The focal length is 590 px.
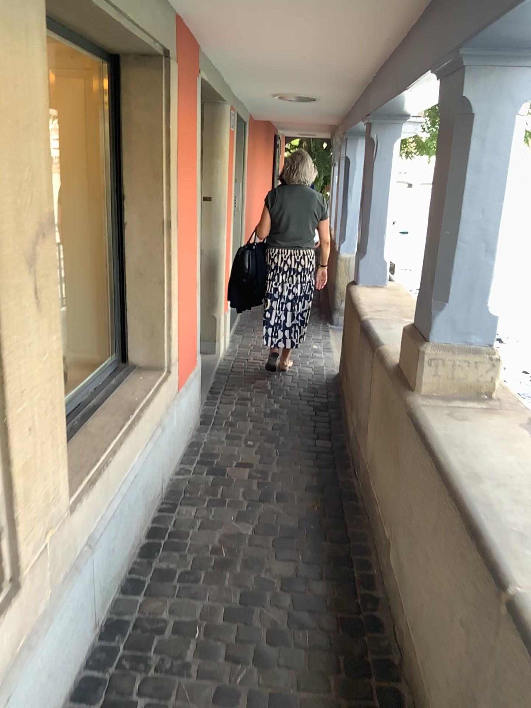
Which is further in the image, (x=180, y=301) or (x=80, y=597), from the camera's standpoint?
(x=180, y=301)

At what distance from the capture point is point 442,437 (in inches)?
69.2

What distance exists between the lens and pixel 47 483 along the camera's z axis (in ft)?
4.80

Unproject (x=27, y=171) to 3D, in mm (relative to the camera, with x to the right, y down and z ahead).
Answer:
(-499, -369, 1244)

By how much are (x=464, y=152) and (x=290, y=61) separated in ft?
5.84

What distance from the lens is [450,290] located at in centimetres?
205

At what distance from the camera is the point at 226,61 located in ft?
11.2

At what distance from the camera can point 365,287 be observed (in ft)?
12.7

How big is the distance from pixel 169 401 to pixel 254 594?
3.38ft

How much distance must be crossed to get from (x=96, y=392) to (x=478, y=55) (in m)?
1.82

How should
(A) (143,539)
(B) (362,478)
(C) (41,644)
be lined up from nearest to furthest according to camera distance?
(C) (41,644), (A) (143,539), (B) (362,478)

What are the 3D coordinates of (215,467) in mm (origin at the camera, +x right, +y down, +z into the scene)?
(-249, 620, 3018)

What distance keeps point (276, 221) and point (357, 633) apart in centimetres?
294

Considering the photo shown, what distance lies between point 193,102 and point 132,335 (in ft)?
3.94

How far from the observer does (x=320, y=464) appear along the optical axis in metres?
3.11

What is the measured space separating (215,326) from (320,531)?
75.8 inches

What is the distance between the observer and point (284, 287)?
4301mm

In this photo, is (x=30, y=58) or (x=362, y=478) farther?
(x=362, y=478)

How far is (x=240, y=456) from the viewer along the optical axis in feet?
10.3

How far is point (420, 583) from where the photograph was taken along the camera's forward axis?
5.67ft

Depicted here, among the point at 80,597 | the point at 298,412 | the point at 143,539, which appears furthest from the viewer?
the point at 298,412

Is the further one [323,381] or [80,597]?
[323,381]

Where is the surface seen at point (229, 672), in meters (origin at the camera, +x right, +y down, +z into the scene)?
(-0.11, 0.98, 1.77)
